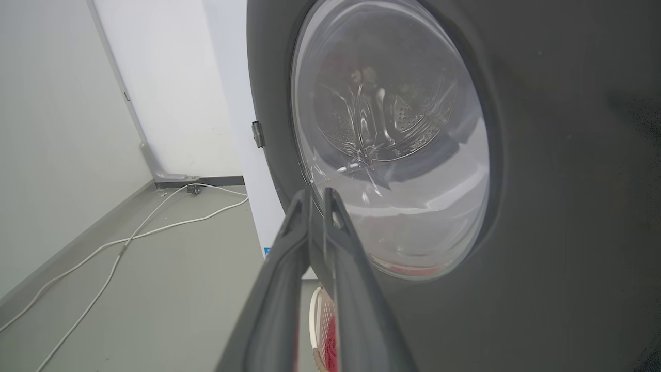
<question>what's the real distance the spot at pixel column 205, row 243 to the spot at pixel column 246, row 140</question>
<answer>57.5 centimeters</answer>
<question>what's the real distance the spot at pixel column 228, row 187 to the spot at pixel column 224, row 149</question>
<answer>19.8 centimeters</answer>
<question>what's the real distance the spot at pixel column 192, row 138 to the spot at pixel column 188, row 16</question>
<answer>48.1 centimeters</answer>
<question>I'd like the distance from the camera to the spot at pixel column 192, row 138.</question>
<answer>113.1 centimeters</answer>
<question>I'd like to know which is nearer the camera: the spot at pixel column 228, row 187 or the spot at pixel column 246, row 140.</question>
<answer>the spot at pixel column 246, row 140</answer>
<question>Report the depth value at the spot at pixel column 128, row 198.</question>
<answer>106.0 centimeters</answer>
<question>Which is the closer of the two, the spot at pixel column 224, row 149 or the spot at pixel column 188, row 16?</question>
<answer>the spot at pixel column 188, row 16</answer>
